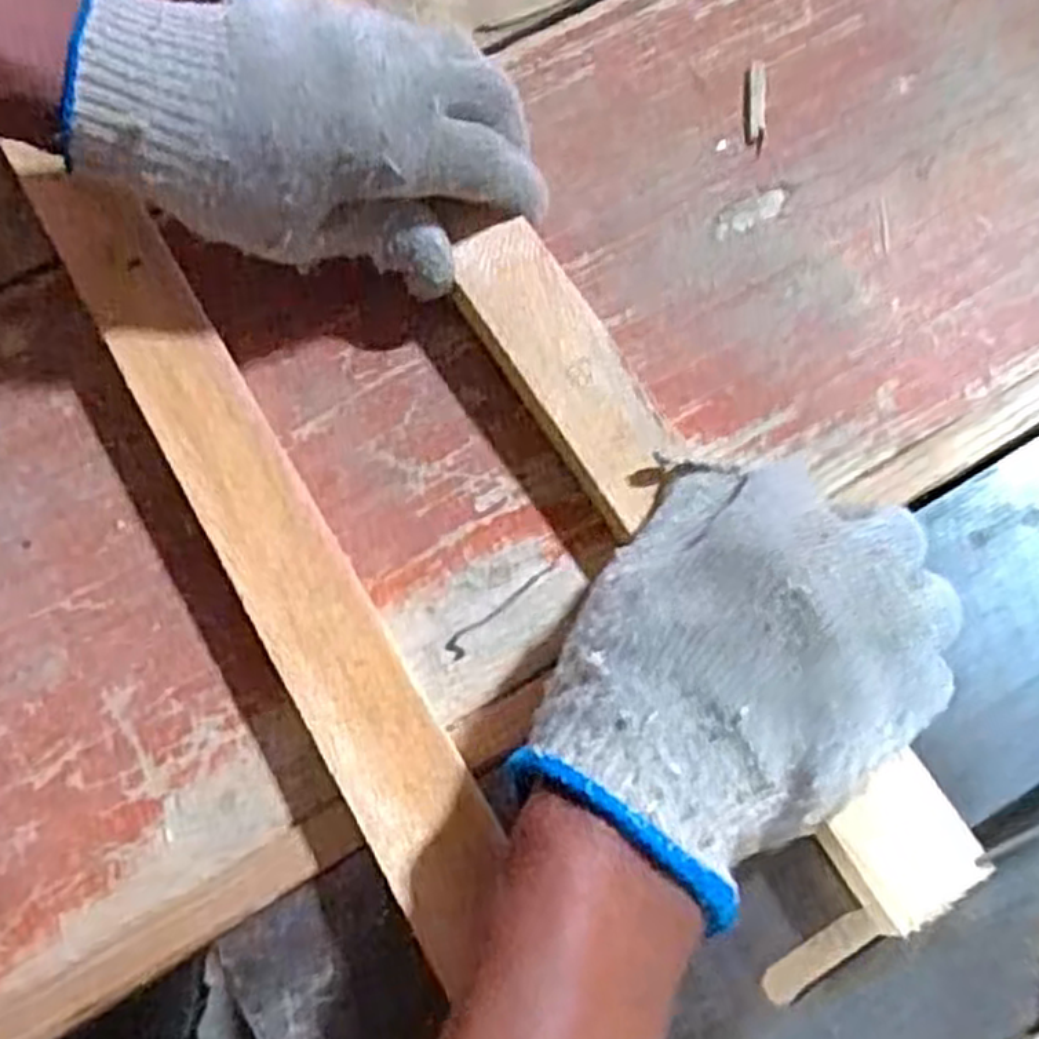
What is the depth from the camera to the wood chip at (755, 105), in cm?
43.2
